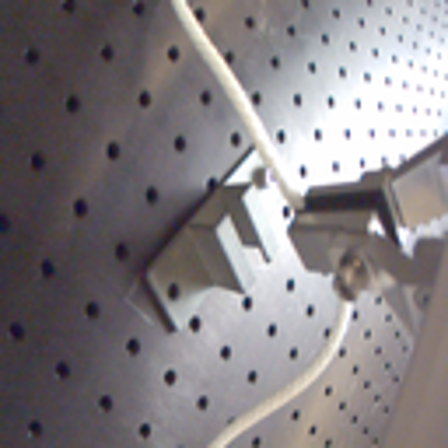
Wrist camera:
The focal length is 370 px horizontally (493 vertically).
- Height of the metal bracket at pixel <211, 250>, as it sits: 2.9 cm
